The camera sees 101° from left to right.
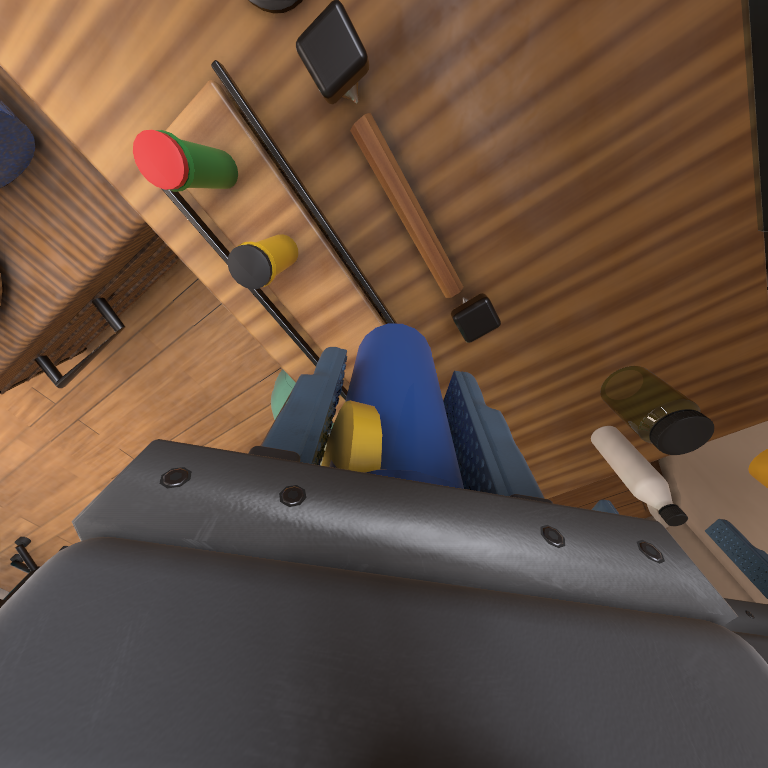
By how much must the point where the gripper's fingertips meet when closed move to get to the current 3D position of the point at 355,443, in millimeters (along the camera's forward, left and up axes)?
(-72, 13, -18)

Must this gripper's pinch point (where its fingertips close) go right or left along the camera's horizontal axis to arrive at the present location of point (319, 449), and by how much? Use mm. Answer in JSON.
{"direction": "left", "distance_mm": 25}

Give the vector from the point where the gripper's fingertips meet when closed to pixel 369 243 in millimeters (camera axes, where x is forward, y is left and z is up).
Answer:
(337, 29, 215)

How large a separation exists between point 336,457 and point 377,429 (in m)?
0.018

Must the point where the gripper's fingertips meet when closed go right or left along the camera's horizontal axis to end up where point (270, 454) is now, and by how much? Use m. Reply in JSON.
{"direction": "left", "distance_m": 0.034}

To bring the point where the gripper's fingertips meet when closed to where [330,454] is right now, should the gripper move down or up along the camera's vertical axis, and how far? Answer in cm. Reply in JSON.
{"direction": "down", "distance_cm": 2.7}

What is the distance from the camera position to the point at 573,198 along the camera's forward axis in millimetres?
450

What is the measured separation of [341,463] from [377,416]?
16 mm

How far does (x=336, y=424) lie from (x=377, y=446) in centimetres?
3.2

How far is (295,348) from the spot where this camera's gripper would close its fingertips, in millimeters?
471

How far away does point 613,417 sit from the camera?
2.112 feet

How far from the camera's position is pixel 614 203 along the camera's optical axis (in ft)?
1.483

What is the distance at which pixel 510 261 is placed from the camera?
1.629 feet

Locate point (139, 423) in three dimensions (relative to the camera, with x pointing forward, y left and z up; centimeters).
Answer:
(180.1, 139.7, -22.6)

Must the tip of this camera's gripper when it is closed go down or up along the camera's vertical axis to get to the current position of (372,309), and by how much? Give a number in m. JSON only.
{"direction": "up", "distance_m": 0.118}

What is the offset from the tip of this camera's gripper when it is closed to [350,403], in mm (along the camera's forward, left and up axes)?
(-57, 16, -9)

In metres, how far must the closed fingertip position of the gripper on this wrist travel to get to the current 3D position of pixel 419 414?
0.051

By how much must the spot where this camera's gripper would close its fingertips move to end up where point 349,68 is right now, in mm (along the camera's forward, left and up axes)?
(174, 42, 323)

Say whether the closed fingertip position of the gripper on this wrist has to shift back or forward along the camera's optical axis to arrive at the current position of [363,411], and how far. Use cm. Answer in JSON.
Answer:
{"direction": "back", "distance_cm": 6.2}

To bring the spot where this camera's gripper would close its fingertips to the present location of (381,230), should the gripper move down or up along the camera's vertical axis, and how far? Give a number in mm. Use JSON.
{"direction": "up", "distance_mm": 230}
